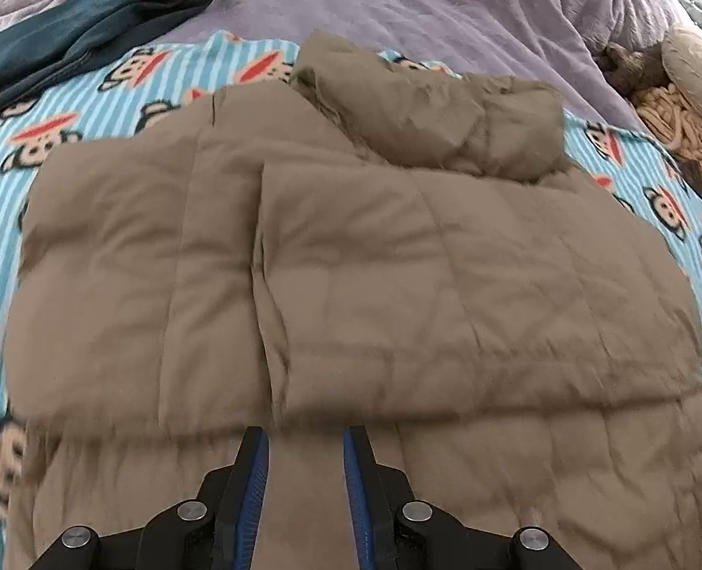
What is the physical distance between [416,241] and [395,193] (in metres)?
0.032

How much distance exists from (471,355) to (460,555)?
122 millimetres

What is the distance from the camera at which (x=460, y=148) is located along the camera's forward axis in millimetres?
254

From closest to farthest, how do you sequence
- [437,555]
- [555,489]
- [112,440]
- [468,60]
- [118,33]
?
[437,555], [112,440], [555,489], [118,33], [468,60]

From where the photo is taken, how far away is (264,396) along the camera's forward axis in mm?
152

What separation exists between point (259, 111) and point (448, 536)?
24.2cm

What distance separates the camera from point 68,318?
5.75 inches

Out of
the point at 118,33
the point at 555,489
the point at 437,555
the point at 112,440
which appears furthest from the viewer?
the point at 118,33

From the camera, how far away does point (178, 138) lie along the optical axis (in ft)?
0.624

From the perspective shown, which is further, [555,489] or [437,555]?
[555,489]

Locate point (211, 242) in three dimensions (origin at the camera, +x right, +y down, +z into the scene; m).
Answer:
(-0.066, -0.021, 0.176)

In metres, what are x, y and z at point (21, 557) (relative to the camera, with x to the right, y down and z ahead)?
(-0.153, 0.123, 0.094)

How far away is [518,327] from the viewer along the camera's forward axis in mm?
185

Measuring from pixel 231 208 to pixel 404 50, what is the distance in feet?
1.139

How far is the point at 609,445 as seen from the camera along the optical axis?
188 millimetres

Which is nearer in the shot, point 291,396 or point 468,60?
point 291,396

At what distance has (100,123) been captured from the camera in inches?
9.94

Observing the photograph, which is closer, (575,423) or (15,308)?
(15,308)

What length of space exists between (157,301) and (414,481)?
0.467 ft

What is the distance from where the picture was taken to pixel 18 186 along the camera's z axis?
0.206 m

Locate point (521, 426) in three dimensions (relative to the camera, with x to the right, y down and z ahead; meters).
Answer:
(0.093, 0.071, 0.180)

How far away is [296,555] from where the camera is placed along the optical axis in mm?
128

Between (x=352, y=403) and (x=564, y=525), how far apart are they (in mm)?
141
